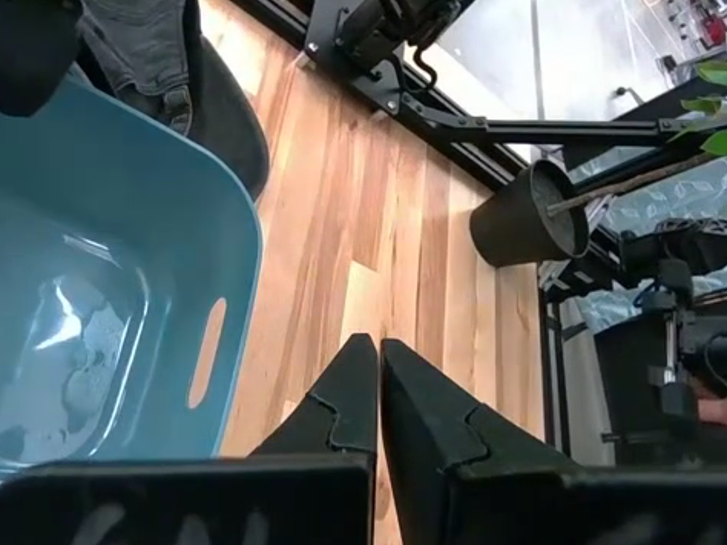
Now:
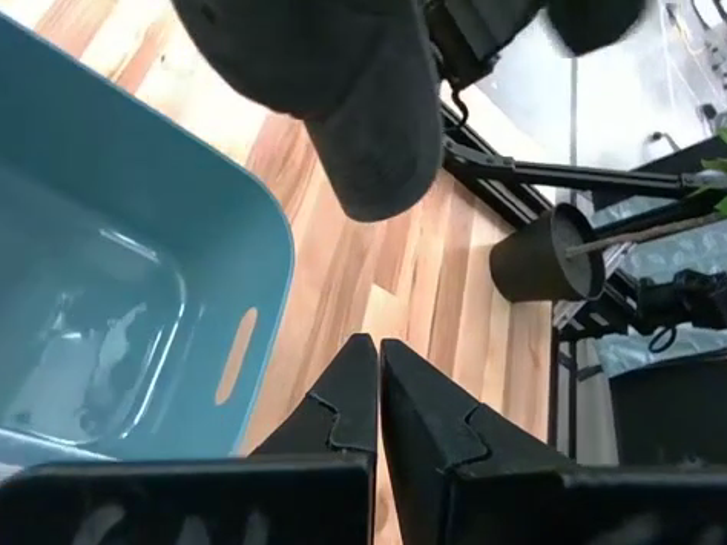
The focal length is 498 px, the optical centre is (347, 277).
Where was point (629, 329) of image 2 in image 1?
[614, 284]
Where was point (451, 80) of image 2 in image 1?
[410, 38]
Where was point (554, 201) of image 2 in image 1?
[530, 160]
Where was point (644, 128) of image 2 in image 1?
[608, 83]
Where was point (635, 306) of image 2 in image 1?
[618, 260]
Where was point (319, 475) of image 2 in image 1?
on the gripper
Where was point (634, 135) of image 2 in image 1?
[599, 91]
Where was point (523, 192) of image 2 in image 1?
[498, 153]
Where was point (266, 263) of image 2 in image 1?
[231, 247]
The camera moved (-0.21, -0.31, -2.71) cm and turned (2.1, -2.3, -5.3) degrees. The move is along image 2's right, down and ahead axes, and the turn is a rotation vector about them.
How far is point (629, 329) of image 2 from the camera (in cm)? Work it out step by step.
In image 1: (614, 284)
Lens distortion: small
With the camera's turn undone = (614, 284) rotated by (-2.1, 2.3, 5.3) degrees = (638, 329)
Disparity in x = 638 - 629 = 9 px, too small to triangulate
Estimated depth: about 87.4 cm
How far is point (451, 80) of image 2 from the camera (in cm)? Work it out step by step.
In image 1: (410, 38)
Lens distortion: small
With the camera's turn undone = (410, 38) rotated by (-2.1, 2.3, 5.3) degrees = (450, 66)
Disparity in y = 66 - 80 = -14 px
Pixels from centre = 66 - 277 = -211 px
Depth = (focal length * move down - pixels from centre * move ahead) / disparity = (498 * (-0.31) - (-211) * (-2.71)) / (-14) = (-154.38 - 571.81) / (-14) = -726.19 / (-14) = 51.9 cm
